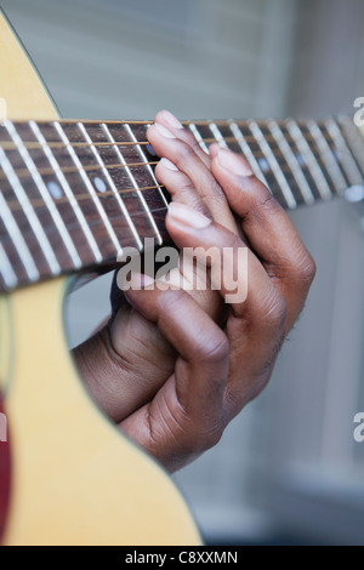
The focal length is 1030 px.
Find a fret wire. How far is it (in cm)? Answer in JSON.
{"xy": [46, 199], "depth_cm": 33.0}
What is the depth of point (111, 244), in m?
0.346
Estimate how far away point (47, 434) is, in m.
0.308
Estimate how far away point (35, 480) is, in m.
0.303
